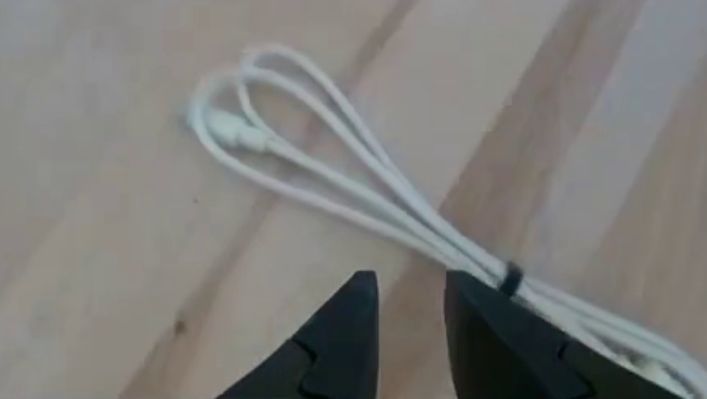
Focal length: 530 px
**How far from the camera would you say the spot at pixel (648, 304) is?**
15.6 cm

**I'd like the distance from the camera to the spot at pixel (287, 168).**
16.1 cm

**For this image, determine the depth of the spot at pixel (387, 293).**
15.6 cm

